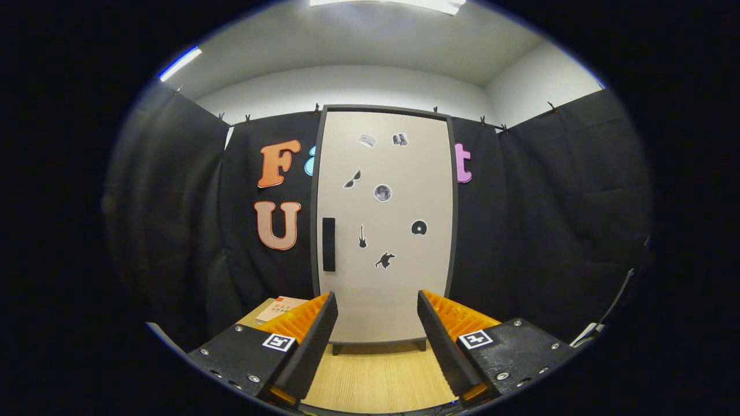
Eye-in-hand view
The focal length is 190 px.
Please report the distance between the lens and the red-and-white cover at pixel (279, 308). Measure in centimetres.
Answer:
Estimated at 62.7 cm.
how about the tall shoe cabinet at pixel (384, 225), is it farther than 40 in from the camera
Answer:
No.
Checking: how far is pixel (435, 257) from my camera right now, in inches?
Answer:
The depth is 18.0 in.
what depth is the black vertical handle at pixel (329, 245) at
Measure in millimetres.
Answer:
430 mm from the camera.
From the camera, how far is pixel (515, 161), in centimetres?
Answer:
It's 90.8 cm away.
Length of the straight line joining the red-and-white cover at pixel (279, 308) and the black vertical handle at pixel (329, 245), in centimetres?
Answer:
Roughly 50.6 cm in a straight line.
